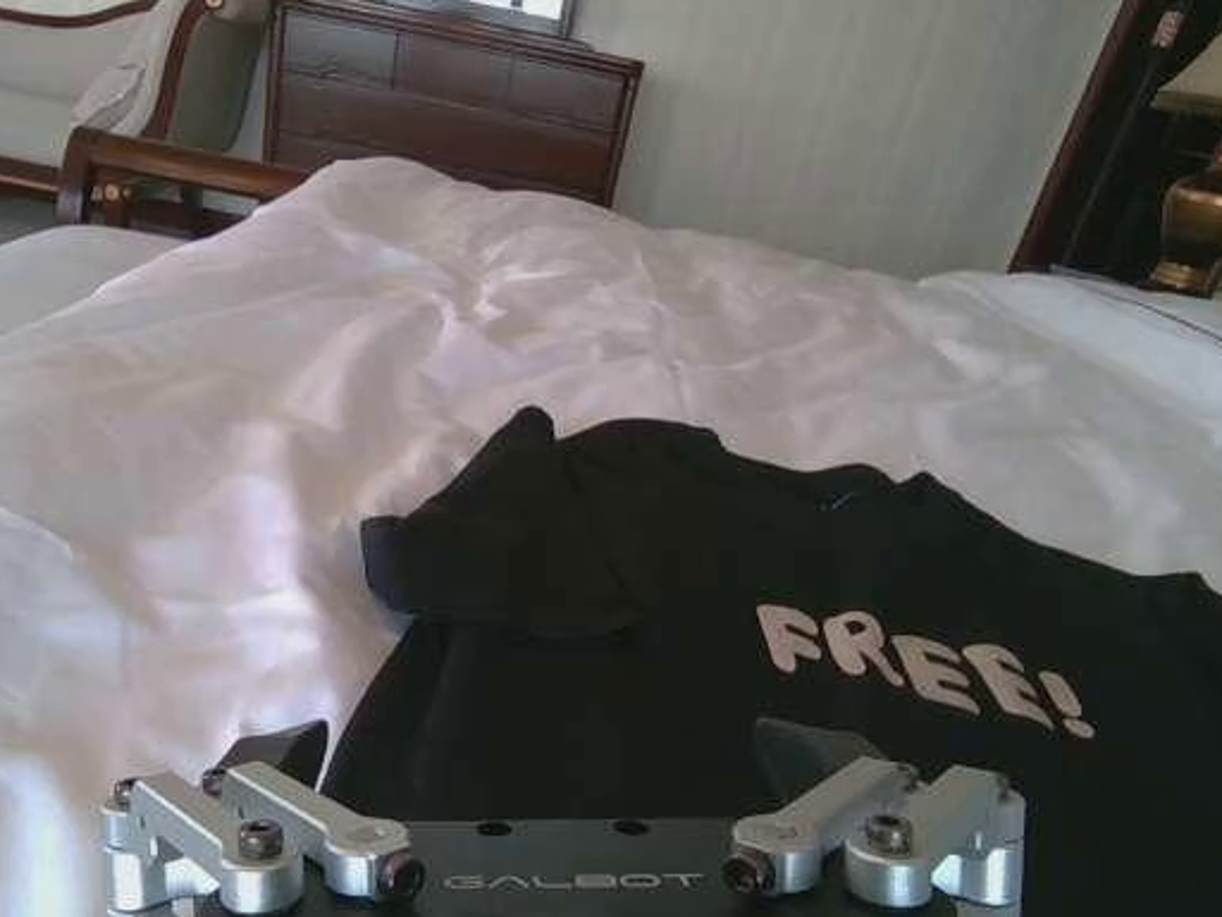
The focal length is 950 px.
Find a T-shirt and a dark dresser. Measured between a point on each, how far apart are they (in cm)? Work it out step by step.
T-shirt: pixel (624, 593), depth: about 46.0 cm
Dark dresser: pixel (497, 106), depth: about 291.7 cm
Offset across the image: about 133.5 cm
Depth offset = 291.7 - 46.0 = 245.7 cm
Distance = sqrt(offset across the image^2 + depth offset^2) = sqrt(133.5^2 + 245.7^2) = 279.6 cm
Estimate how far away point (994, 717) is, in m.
0.44
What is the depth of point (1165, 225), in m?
2.27
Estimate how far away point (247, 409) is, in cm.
57.4
